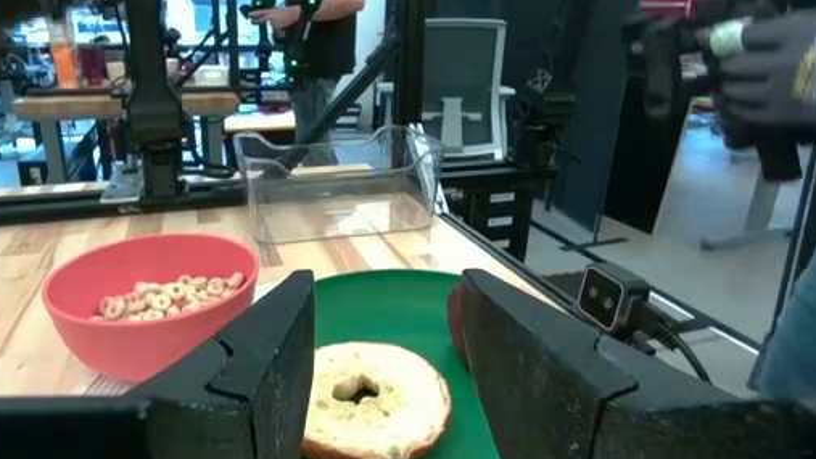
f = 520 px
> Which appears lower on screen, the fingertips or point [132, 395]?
point [132, 395]
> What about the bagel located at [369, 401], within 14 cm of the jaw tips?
no
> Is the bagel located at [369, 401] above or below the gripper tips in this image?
below
